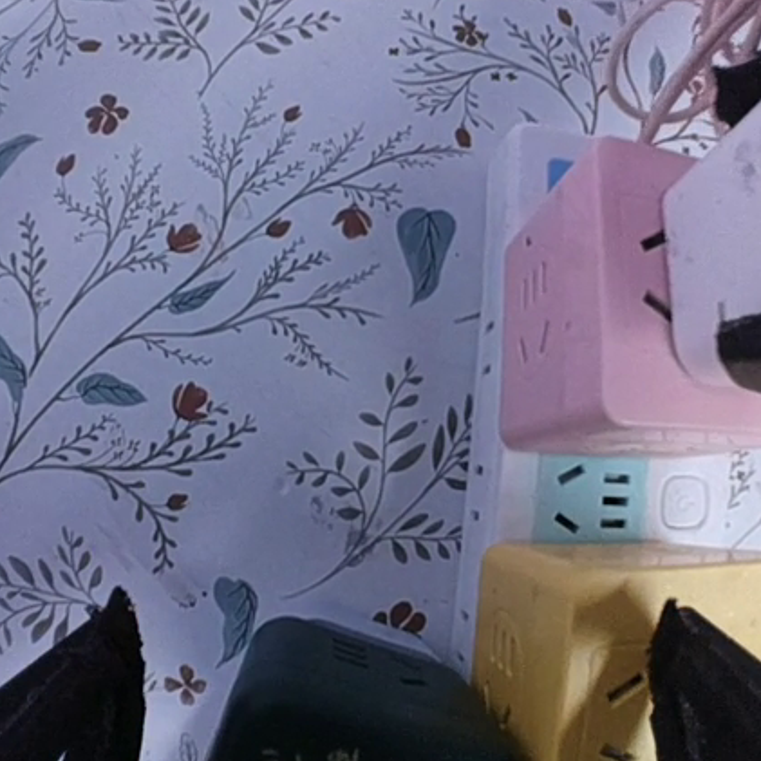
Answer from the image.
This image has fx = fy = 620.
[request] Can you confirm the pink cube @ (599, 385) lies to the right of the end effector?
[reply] Yes
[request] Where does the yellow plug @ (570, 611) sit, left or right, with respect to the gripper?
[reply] Right
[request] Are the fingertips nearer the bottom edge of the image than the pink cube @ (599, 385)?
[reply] Yes
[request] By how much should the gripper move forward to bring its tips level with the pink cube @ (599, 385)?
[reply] About 0.028 m
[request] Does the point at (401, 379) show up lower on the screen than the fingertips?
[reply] No
